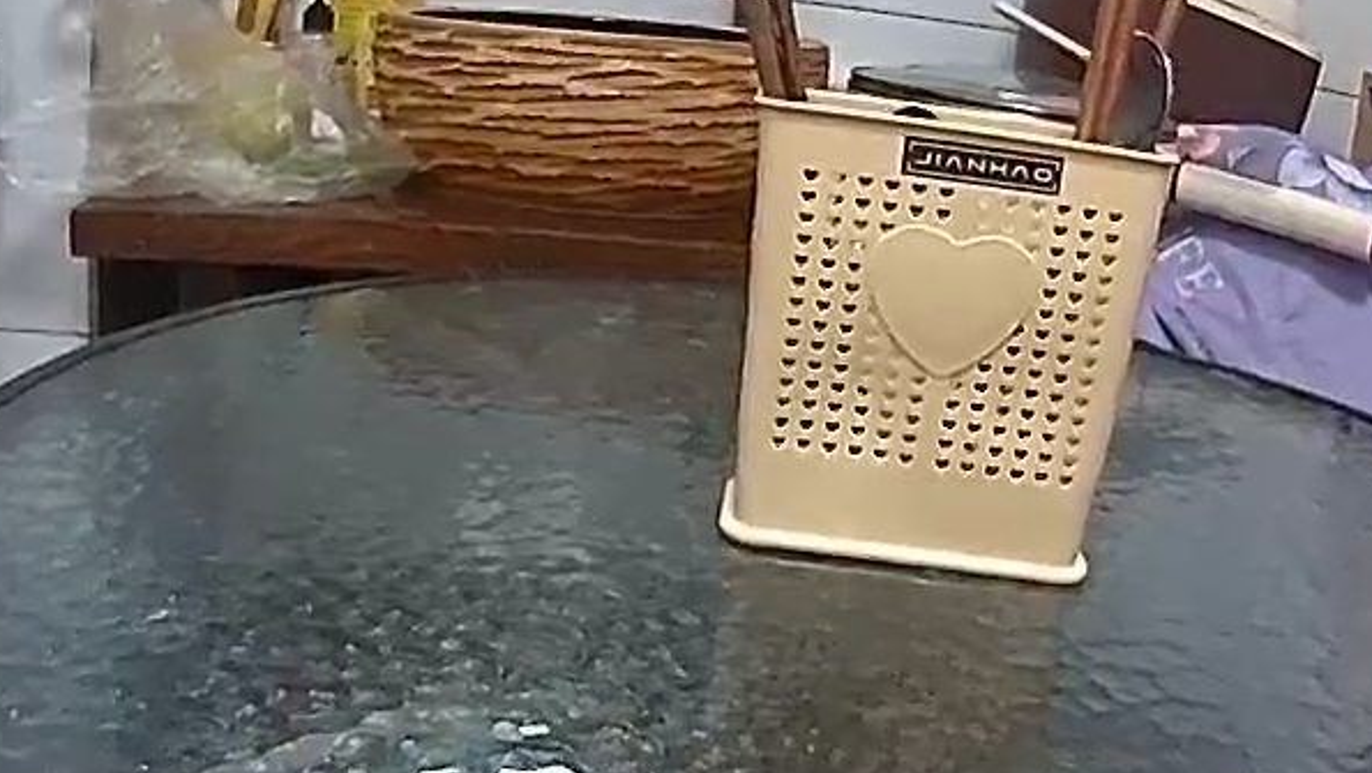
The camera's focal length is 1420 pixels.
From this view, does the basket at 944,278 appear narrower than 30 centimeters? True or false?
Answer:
True
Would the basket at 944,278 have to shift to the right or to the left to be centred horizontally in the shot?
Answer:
Left
